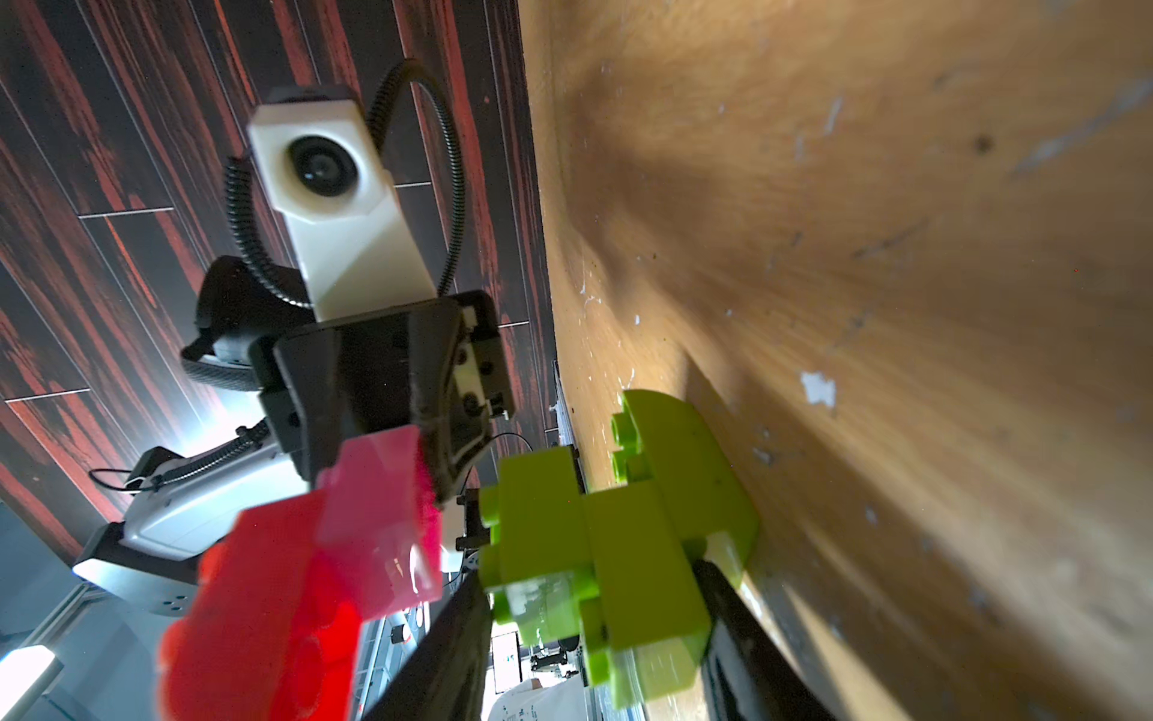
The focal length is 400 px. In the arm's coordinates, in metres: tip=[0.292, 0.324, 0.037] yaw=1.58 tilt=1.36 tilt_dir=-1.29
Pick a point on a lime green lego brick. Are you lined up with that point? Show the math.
Lime green lego brick: pixel (726, 512)
Spot straight below the gripper: (583, 587)
Error right in the image ≈ 0.000 m
Error up in the image ≈ 0.020 m
Image right, in the arm's axes = (cos(yaw), sin(yaw)) = (cos(1.58), sin(1.58)) = (-0.009, 1.000)
Image up, in the arm's axes = (-sin(yaw), cos(yaw)) = (-1.000, -0.009)
Move = error right × image right + error up × image up = 0.000 × (-0.009, 1.000) + 0.020 × (-1.000, -0.009) = (-0.020, 0.000) m
Target = tip + move = (0.292, 0.324) + (-0.020, 0.000) = (0.272, 0.324) m
Length of the move = √((-0.020)² + 0.000²) = 0.02000 m
Lined up (within 0.02 m)? 0.02000 ≥ 0.02, so no
